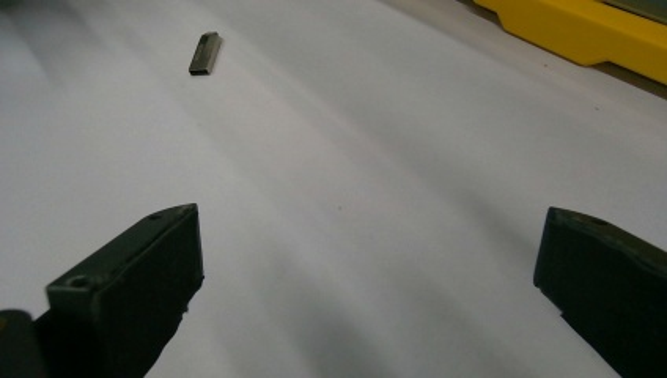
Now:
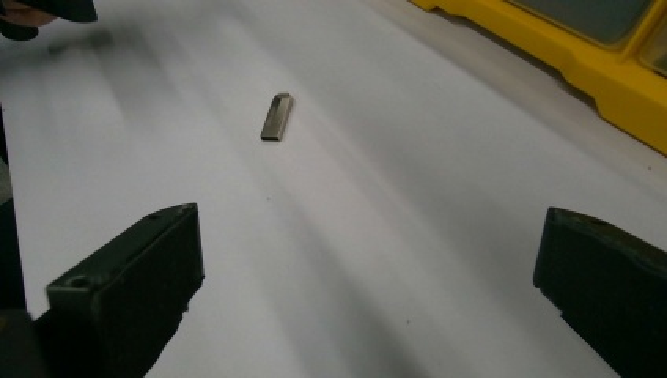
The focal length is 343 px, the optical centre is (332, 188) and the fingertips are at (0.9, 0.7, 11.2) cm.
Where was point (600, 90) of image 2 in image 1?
[503, 5]
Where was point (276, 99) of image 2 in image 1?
[204, 37]
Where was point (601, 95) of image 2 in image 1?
[504, 9]
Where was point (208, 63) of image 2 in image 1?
[131, 14]
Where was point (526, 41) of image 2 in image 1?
out of view
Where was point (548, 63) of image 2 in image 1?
out of view
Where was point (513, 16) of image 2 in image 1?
out of view
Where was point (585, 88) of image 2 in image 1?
[489, 5]
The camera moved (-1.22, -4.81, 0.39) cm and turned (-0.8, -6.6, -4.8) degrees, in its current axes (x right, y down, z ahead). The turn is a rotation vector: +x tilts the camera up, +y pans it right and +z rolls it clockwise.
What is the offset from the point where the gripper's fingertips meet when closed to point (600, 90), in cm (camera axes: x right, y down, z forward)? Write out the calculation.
In image 1: (503, 5)
Lens distortion: small
Corrected for the turn = (503, 5) rotated by (0.8, 6.6, 4.8) degrees = (574, 3)
Parallax in y = 3 - 90 = -87 px
Pixels from centre = 3 - 188 = -185 px
Depth = (focal length * move down - pixels from centre * move ahead) / parallax = (343 * (-4.81) - (-185) * 0.39) / (-87) = (-1649.83 - (-72.15)) / (-87) = -1577.68 / (-87) = 18.1 cm
Right of the camera = (x - centre x) * depth / focal length = (600 - 332) * 18.1 / 343 = 14.1 cm
Down from the camera = (y - centre y) * depth / focal length = (90 - 188) * 18.1 / 343 = -5.2 cm
Offset = (right, down, depth) - fingertips = (14.1, -5.2, 18.1) - (0.9, 0.7, 11.2) = (13.2, -5.9, 6.9) cm
Is that point where the fingertips would close? no
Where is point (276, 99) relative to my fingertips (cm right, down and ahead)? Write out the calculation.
In image 1: (204, 37)
Lens distortion: small
Corrected for the turn = (204, 37) rotated by (0.8, 6.6, 4.8) degrees = (259, 28)
Parallax in y = 28 - 99 = -71 px
Pixels from centre = 28 - 188 = -160 px
Depth = (focal length * move down - pixels from centre * move ahead) / parallax = (343 * (-4.81) - (-160) * 0.39) / (-71) = (-1649.83 - (-62.4)) / (-71) = -1587.43 / (-71) = 22.4 cm
Right of the camera = (x - centre x) * depth / focal length = (276 - 332) * 22.4 / 343 = -3.7 cm
Down from the camera = (y - centre y) * depth / focal length = (99 - 188) * 22.4 / 343 = -5.8 cm
Offset = (right, down, depth) - fingertips = (-3.7, -5.8, 22.4) - (0.9, 0.7, 11.2) = (-4.6, -6.5, 11.2) cm
Is that point where the fingertips would close? no
